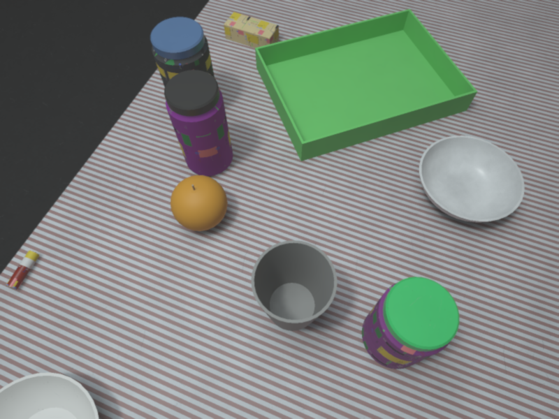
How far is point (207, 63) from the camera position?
1.852 ft

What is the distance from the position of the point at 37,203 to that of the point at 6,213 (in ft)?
0.34

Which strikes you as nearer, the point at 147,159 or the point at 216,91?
the point at 216,91

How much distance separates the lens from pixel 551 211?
0.56 meters

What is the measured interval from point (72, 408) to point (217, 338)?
6.72 inches

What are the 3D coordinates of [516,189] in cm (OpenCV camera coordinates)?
(32.1, -2.7, 54.1)

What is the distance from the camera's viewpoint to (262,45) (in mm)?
711

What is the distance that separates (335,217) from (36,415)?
0.42m

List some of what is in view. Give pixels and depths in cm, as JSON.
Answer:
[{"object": "tray", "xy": [360, 82], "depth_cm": 67.8}, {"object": "cup", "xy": [293, 283], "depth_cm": 50.9}, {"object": "jar", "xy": [199, 121], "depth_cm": 48.4}, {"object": "battery", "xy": [22, 269], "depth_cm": 51.1}]

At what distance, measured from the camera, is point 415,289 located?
1.261ft

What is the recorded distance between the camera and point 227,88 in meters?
0.68

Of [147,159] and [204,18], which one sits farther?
[204,18]

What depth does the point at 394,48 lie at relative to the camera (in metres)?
0.72

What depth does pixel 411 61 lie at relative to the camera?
0.70 metres

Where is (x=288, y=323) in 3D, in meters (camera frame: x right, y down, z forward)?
(0.009, 0.115, 0.403)

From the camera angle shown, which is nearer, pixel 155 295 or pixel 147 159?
pixel 155 295

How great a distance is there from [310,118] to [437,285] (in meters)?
0.35

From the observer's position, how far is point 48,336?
484mm
